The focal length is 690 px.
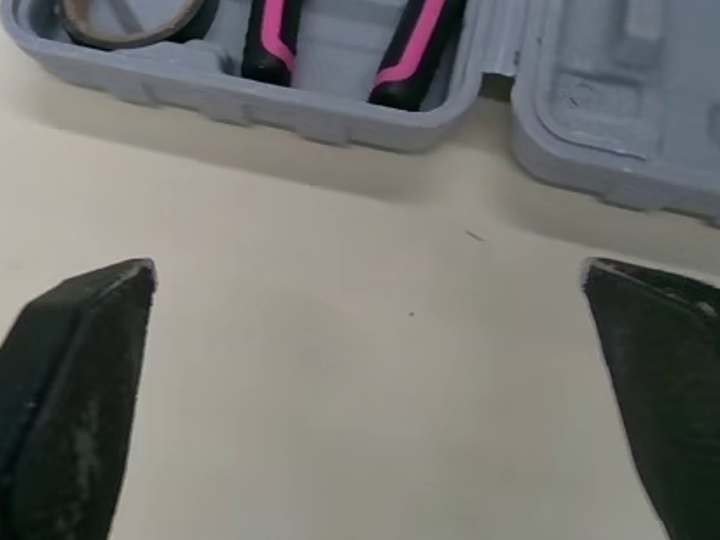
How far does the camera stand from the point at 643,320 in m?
0.089

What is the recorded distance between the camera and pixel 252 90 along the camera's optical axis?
15.5 cm

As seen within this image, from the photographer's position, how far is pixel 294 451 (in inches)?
5.87

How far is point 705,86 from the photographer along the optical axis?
0.543 feet

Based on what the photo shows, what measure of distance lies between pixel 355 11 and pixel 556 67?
2.08 inches

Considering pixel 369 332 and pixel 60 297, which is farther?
pixel 369 332

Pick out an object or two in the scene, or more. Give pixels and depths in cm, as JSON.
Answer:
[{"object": "tape roll", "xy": [137, 32], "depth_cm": 16.8}]

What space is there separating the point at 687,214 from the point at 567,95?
40mm

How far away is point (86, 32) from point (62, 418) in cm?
13.0

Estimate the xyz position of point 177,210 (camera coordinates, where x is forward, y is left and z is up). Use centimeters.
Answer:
(16.4, 4.4, 1.4)

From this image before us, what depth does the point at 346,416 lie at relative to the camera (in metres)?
0.152

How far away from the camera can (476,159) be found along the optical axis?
170 mm

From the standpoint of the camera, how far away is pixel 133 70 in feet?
0.513

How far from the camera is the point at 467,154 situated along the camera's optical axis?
171 millimetres

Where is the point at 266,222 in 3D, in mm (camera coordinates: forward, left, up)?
(164, 22, 11)

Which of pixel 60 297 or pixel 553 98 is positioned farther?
pixel 553 98

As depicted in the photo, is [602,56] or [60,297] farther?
[602,56]

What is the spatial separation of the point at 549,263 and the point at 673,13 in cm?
7.1
